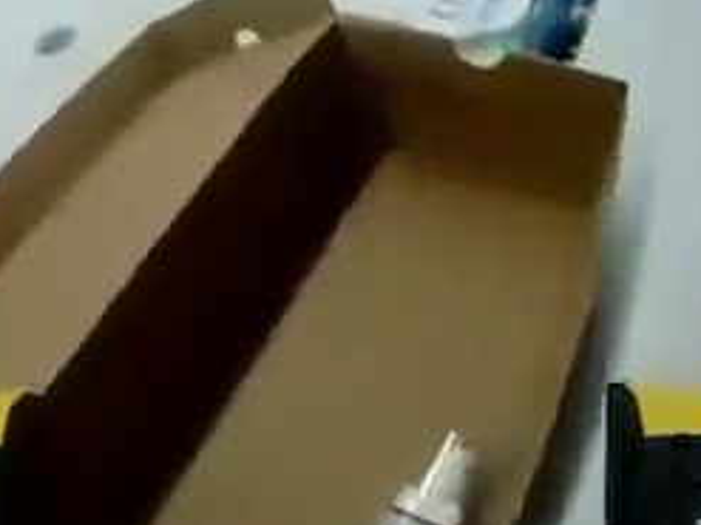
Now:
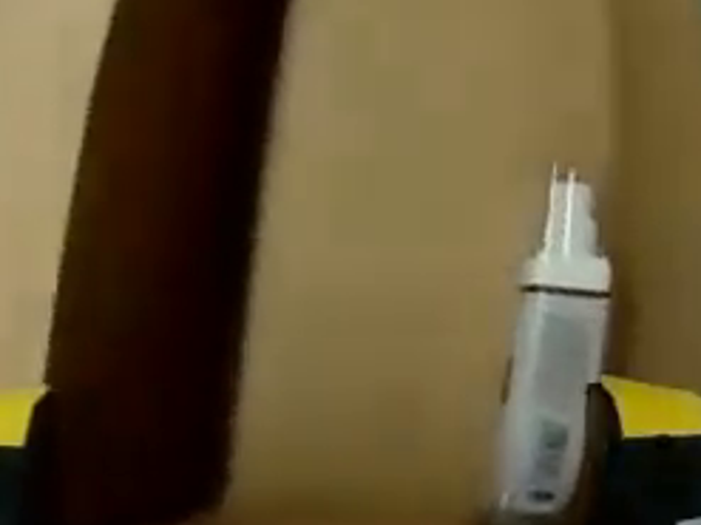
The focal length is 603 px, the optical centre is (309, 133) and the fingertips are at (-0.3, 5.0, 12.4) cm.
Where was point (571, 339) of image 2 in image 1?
out of view
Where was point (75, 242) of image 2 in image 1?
[75, 367]
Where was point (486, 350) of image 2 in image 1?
out of view
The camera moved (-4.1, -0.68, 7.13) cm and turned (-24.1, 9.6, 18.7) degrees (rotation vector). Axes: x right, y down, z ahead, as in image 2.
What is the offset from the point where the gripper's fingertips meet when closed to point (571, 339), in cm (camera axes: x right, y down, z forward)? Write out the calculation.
In image 1: out of view, so can't triangulate
Depth ≈ 16.0 cm
Right of the camera ≈ 7.8 cm
Down from the camera ≈ 6.1 cm
Offset = (right, down, depth) − fingertips = (7.8, 6.1, 16.0) − (-0.3, 5.0, 12.4) = (8.1, 1.1, 3.6) cm
Between the fingers? no
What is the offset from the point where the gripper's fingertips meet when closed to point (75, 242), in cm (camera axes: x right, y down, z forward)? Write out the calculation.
In image 1: (75, 367)
Lens distortion: too large to triangulate
Depth ≈ 13.0 cm
Right of the camera ≈ -5.4 cm
Down from the camera ≈ 2.5 cm
Offset = (right, down, depth) − fingertips = (-5.4, 2.5, 13.0) − (-0.3, 5.0, 12.4) = (-5.1, -2.5, 0.6) cm
Between the fingers? no
